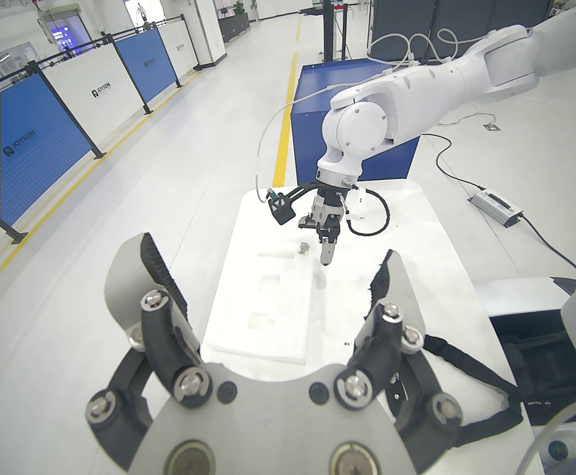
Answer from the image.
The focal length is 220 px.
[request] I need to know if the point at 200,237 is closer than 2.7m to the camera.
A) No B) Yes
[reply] B) Yes
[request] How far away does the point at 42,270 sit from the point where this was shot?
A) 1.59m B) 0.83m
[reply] A) 1.59m
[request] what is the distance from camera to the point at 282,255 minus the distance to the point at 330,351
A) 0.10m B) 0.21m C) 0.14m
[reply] C) 0.14m
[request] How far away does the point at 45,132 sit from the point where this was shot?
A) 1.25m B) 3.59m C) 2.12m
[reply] C) 2.12m
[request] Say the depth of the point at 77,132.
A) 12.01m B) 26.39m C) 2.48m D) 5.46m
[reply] C) 2.48m
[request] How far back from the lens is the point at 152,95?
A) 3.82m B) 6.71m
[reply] A) 3.82m
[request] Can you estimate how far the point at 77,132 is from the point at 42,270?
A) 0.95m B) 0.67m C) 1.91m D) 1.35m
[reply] C) 1.91m
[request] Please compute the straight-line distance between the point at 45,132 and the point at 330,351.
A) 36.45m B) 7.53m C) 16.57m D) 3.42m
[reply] D) 3.42m
